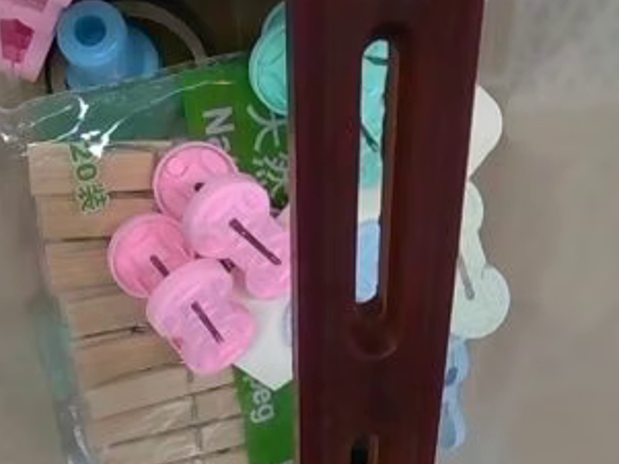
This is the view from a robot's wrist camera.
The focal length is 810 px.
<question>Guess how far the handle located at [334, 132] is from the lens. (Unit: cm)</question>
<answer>9.6 centimetres</answer>
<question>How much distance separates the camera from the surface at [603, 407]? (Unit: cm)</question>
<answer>34.8 centimetres</answer>
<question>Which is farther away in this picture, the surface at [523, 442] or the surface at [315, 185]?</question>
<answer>The surface at [523, 442]</answer>
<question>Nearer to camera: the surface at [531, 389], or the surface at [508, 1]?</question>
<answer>The surface at [508, 1]</answer>
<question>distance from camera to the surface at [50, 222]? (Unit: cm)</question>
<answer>23.4 centimetres</answer>
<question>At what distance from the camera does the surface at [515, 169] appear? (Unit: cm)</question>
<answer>28.7 centimetres</answer>
